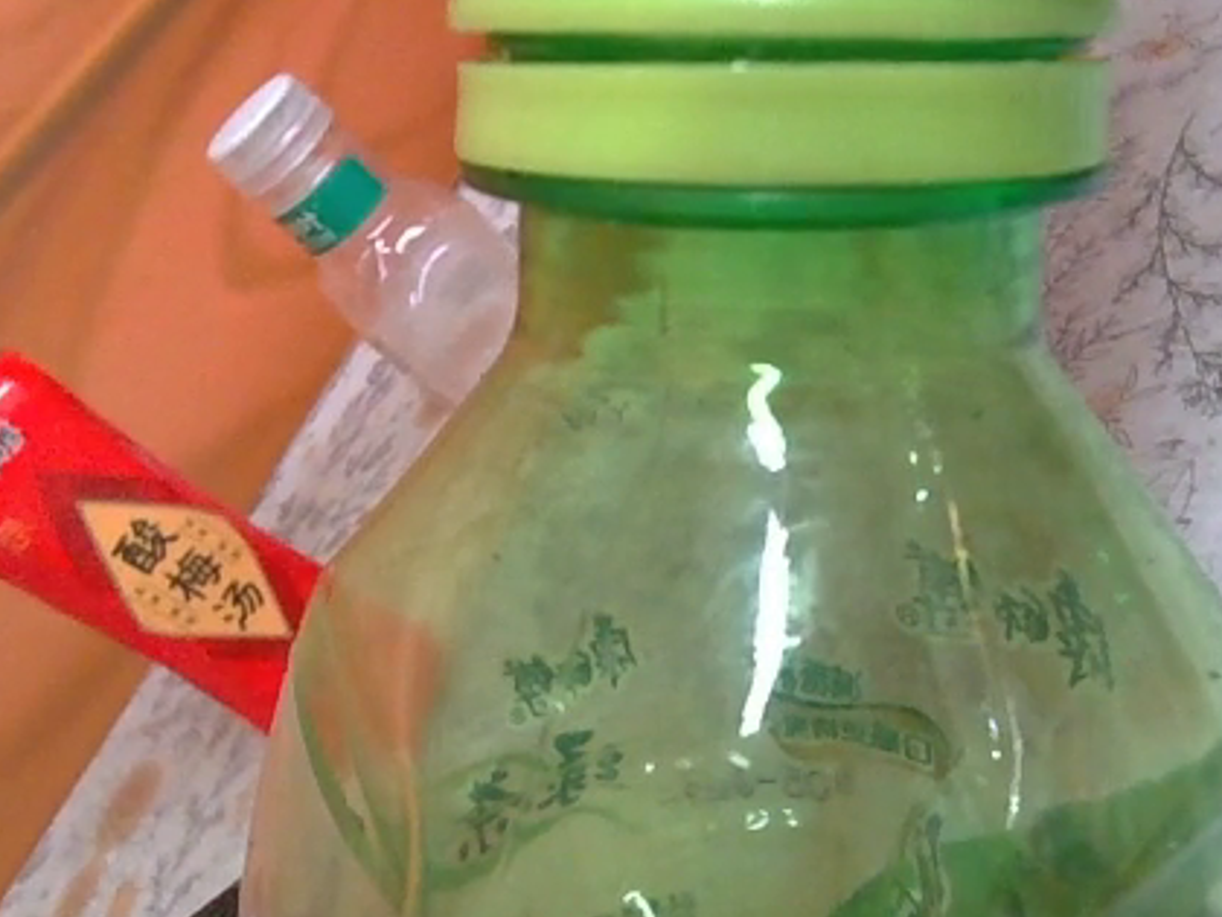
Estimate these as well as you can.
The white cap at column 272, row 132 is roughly 3.9 cm across.
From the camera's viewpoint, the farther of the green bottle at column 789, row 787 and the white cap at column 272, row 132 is the white cap.
